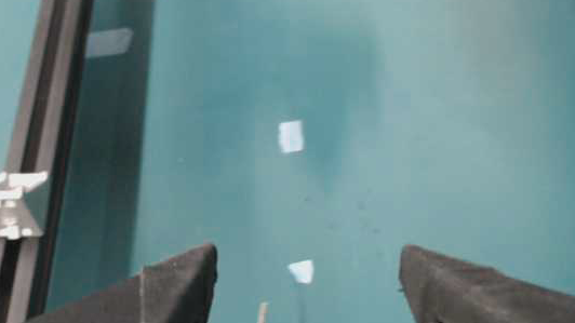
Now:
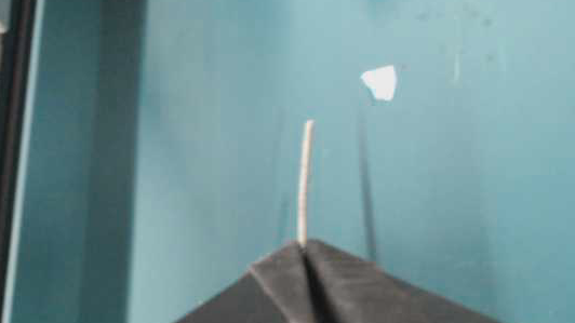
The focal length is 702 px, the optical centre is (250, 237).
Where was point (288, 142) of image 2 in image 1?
[234, 312]
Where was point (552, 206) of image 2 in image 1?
out of view
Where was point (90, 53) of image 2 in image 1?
[95, 247]
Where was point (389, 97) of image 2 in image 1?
[307, 281]
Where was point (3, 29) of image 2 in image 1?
[41, 234]
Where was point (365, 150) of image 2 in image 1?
[289, 319]
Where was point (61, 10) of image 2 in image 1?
[76, 216]
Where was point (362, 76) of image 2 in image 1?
[289, 266]
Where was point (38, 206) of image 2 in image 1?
out of view
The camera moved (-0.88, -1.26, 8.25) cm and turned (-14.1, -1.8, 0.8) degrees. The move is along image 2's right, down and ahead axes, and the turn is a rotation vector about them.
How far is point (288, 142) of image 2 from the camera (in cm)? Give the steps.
Match in image 1: (234, 312)
Lens distortion: small
With the camera's turn undone = (234, 312) rotated by (14.1, 1.8, -0.8) degrees = (256, 138)
Disparity in x = 256 − 288 = -32 px
Pixels from centre = 256 − 250 = 6 px
Depth = (focal length × move right − pixels from centre × move ahead) ÷ disparity = (702 × (-0.88) − 6 × 8.25) ÷ (-32) = (-617.76 − 49.5) ÷ (-32) = -667.26 ÷ (-32) = 20.9 cm
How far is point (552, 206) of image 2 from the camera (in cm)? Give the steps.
Match in image 1: out of view, so can't triangulate
Depth by eye ≈ 20.1 cm
